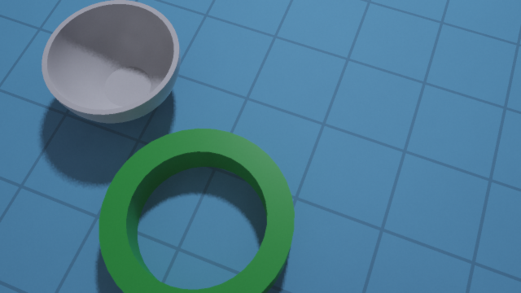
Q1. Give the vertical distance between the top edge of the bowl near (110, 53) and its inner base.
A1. 4cm

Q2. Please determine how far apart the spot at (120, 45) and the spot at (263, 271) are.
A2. 18cm

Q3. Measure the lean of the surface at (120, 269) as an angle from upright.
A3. 90°

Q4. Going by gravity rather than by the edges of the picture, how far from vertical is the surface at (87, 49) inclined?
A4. 35°

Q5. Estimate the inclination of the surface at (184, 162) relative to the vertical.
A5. 0°

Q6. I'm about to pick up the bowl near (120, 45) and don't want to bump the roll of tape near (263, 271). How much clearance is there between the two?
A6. 2cm

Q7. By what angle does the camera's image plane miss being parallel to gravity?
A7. 66°

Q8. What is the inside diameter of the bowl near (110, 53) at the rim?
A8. 7cm

